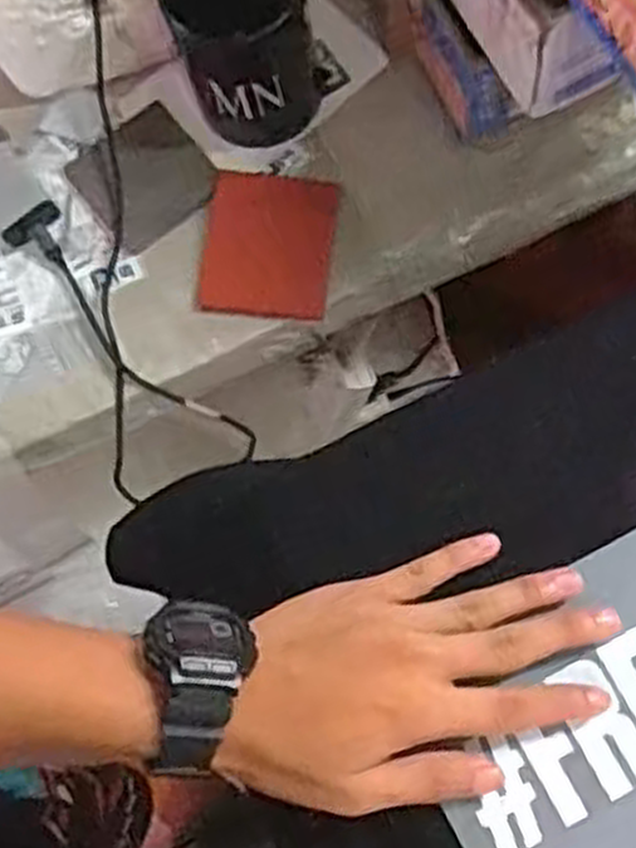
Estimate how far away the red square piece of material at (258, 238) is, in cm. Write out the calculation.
Endpoints: (277, 175), (257, 319)
Actual size ≈ 9.0 cm
Size in the image = √((277 - 257)² + (319 - 175)²) = 145 px
Focal length ≈ 990 px
Depth = focal length × actual size / size in the image = 990 × 9.0 / 145 = 61.4 cm
